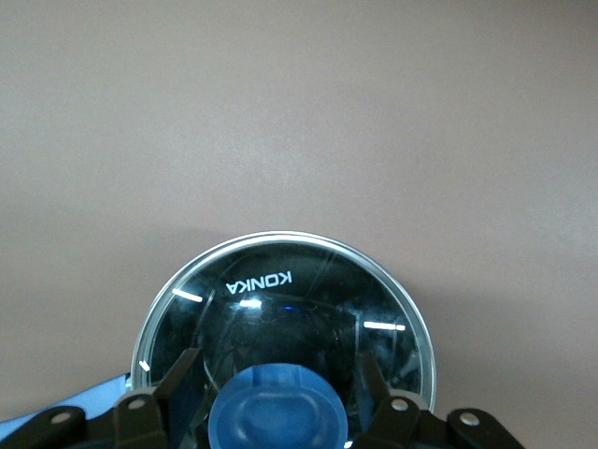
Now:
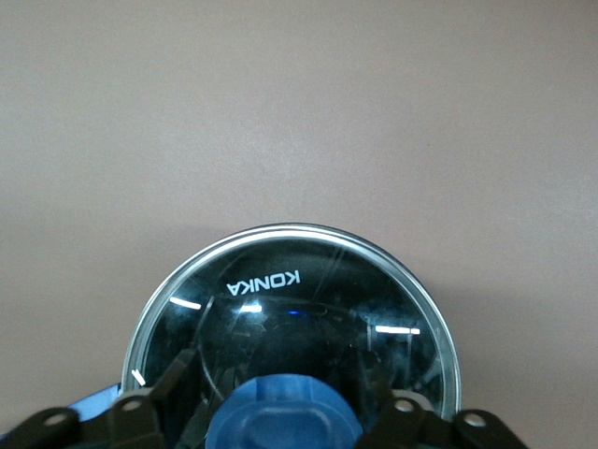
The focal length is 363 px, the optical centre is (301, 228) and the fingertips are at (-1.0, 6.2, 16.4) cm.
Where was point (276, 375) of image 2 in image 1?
[270, 364]
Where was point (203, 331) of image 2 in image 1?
[204, 326]
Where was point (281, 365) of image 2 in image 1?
[275, 355]
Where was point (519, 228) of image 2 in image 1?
[500, 241]
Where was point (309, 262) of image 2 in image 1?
[302, 264]
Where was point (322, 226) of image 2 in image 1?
[317, 234]
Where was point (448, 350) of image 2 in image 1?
[426, 345]
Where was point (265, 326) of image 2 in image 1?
[261, 321]
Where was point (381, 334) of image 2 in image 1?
[365, 328]
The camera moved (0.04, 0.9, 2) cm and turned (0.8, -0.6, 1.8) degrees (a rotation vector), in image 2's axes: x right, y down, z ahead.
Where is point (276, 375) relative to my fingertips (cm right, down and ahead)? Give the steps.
Same point in image 1: (270, 364)
Lens distortion: small
Without the rotation = (270, 364) rotated by (-0.8, 0.6, -1.8) degrees = (278, 371)
Parallax in y = 371 - 375 = -4 px, too small to triangulate
Estimated depth ≈ 13.9 cm
Right of the camera = (x - centre x) * depth / focal length = (276 - 301) * 13.9 / 363 = -1.0 cm
Down from the camera = (y - centre y) * depth / focal length = (375 - 228) * 13.9 / 363 = 5.6 cm
From the fingertips = (right, down, depth) - fingertips = (-1.0, 5.6, 13.9) - (-1.0, 6.2, 16.4) = (0.0, -0.6, -2.5) cm
Would closing now pinch that exact spot? yes
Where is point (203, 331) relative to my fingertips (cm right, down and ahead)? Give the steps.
Same point in image 1: (204, 326)
Lens distortion: small
Without the rotation = (204, 326) rotated by (-0.8, 0.6, -1.8) degrees = (211, 334)
Parallax in x = 211 - 203 = 8 px, too small to triangulate
Estimated depth ≈ 16.4 cm
Right of the camera = (x - centre x) * depth / focal length = (203 - 301) * 16.4 / 363 = -4.4 cm
Down from the camera = (y - centre y) * depth / focal length = (331 - 228) * 16.4 / 363 = 4.7 cm
From the fingertips = (right, down, depth) - fingertips = (-4.4, 4.7, 16.4) - (-1.0, 6.2, 16.4) = (-3.4, -1.5, 0.0) cm
Would closing now pinch that exact spot? maybe
